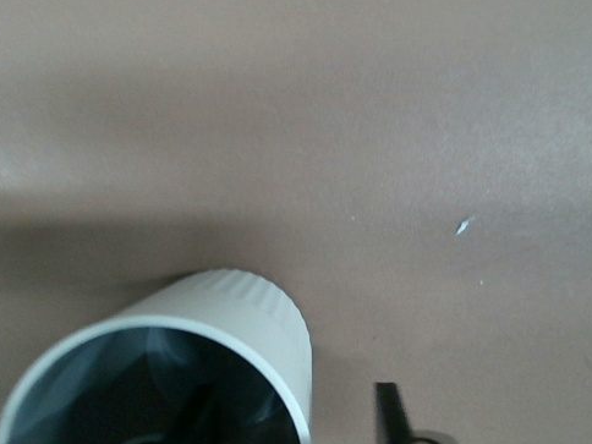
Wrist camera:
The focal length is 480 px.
<question>Work out how far the spot at pixel <115, 355> is from the cup seen at <245, 318>. Give it in centimetres.</question>
<answer>Around 6.9 cm</answer>
<question>what is distance of the spot at pixel <179, 350> to the camera
Give it in centimetres.</question>
<answer>Around 20.6 cm</answer>
<question>Does the gap between the lens and the cup seen at <245, 318> exceed 6.4 cm?</question>
<answer>Yep</answer>
